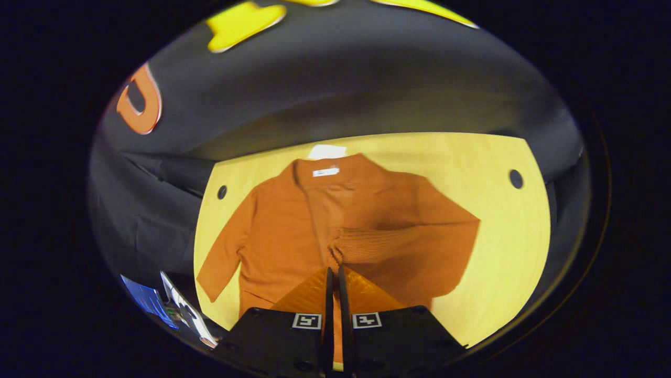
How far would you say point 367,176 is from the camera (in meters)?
0.333

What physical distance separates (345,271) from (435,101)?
1.088 ft

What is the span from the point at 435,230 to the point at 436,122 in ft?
0.852

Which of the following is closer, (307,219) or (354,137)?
(307,219)

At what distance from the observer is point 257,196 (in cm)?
40.8

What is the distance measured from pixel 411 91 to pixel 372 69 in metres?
0.084

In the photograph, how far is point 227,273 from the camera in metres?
0.348

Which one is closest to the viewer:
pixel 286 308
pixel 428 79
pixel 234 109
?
pixel 286 308

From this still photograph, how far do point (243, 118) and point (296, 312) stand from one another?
37.7 centimetres

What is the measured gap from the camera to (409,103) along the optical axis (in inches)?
9.73

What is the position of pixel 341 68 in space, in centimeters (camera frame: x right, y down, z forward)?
(0.7, -20.2, 17.9)

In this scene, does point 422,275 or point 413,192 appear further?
point 413,192

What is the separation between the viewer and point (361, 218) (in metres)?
0.302

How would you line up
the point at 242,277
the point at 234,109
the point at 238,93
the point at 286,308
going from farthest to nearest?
the point at 242,277
the point at 234,109
the point at 238,93
the point at 286,308

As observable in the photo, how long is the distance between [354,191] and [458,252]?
0.248 m

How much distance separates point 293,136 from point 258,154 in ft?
0.577

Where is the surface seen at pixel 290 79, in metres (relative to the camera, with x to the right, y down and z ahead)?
(-0.071, -0.199, 0.198)

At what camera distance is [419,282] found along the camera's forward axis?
21.6cm

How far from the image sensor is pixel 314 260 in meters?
0.289

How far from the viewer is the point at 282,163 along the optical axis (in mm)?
443

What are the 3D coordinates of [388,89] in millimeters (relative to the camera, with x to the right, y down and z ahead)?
(85, -193, 219)

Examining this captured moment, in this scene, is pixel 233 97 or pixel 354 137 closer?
pixel 233 97

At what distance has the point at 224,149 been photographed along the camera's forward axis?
0.432m
